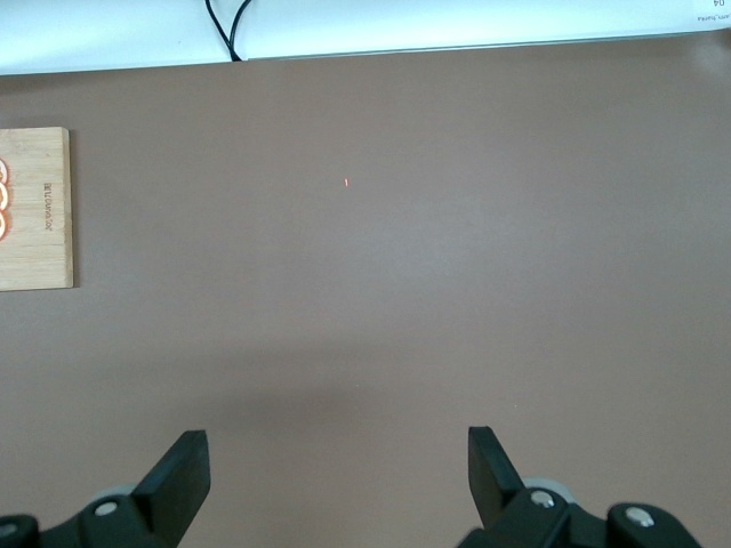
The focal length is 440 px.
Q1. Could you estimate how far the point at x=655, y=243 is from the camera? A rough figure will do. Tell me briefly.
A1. About 65 centimetres.

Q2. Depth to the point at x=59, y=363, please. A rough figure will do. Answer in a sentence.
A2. The point at x=59, y=363 sits about 65 centimetres away.

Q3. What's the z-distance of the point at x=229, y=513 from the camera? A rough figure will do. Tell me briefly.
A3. 65 centimetres from the camera.

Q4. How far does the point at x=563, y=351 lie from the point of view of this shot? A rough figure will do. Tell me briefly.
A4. Roughly 65 centimetres.

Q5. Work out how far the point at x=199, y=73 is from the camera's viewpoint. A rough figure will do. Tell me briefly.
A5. 66 centimetres.

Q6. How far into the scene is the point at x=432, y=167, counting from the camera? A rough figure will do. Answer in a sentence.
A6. The camera is 66 centimetres from the point at x=432, y=167.

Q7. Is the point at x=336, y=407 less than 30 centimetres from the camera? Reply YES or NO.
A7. NO

